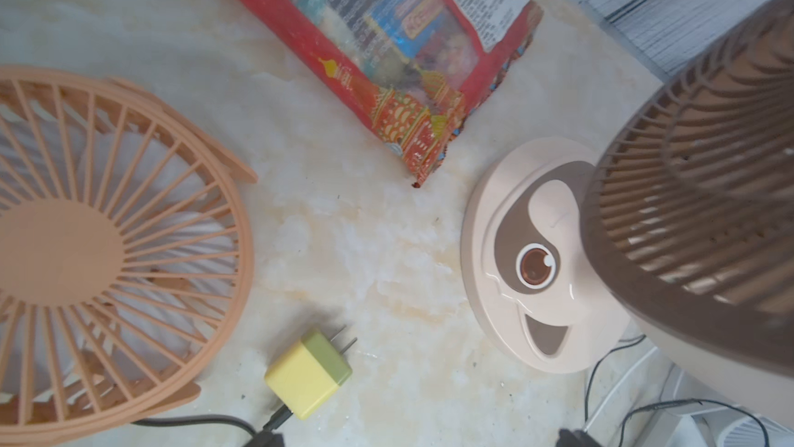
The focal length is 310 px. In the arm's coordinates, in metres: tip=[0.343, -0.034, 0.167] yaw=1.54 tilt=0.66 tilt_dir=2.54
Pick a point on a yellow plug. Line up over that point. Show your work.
Yellow plug: pixel (308, 377)
Spot straight below the gripper: (333, 342)
Offset right in the picture ≈ -0.017 m
Offset up in the picture ≈ -0.019 m
Picture right, in the arm's axes = (cos(yaw), sin(yaw)) = (cos(1.54), sin(1.54)) = (0.031, 1.000)
Picture up, in the arm's axes = (-sin(yaw), cos(yaw)) = (-1.000, 0.031)
Move = offset right × picture right + offset up × picture up = -0.017 × (0.031, 1.000) + (-0.019) × (-1.000, 0.031) = (0.018, -0.018) m
New position = tip + move = (0.343, -0.034) + (0.018, -0.018) = (0.361, -0.052) m
Length of the move = √(0.018² + (-0.018)²) = 0.025 m
Lined up to begin with (within 0.02 m)? 0.025 ≥ 0.02, so no
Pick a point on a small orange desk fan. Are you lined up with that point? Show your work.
Small orange desk fan: pixel (56, 258)
Spot straight below the gripper: (333, 342)
Offset right in the picture ≈ -0.133 m
Offset up in the picture ≈ 0.052 m
Picture right, in the arm's axes = (cos(yaw), sin(yaw)) = (cos(1.54), sin(1.54)) = (0.031, 1.000)
Picture up, in the arm's axes = (-sin(yaw), cos(yaw)) = (-1.000, 0.031)
Move = offset right × picture right + offset up × picture up = -0.133 × (0.031, 1.000) + 0.052 × (-1.000, 0.031) = (-0.056, -0.131) m
New position = tip + move = (0.343, -0.034) + (-0.056, -0.131) = (0.287, -0.165) m
Length of the move = √((-0.056)² + (-0.131)²) = 0.142 m
Lined up (within 0.02 m)? 0.142 ≥ 0.02, so no
